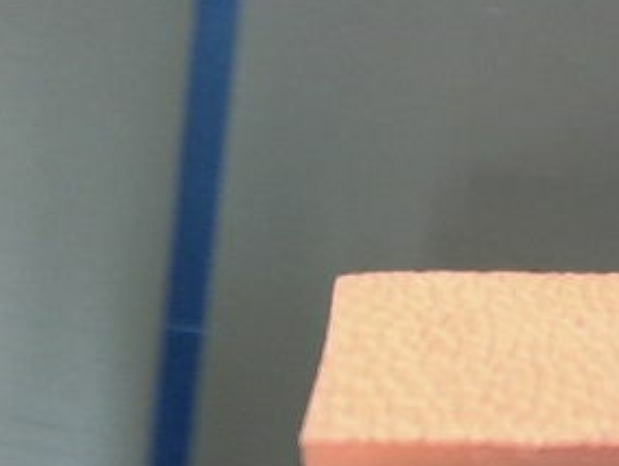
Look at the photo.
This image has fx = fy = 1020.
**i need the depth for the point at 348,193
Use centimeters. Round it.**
22cm.

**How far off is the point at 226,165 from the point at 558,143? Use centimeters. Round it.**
7cm.

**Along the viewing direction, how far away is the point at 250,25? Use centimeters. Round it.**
22cm.

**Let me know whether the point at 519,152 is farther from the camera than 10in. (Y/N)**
N.

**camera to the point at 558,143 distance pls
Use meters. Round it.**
0.21m.

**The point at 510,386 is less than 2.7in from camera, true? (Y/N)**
N.

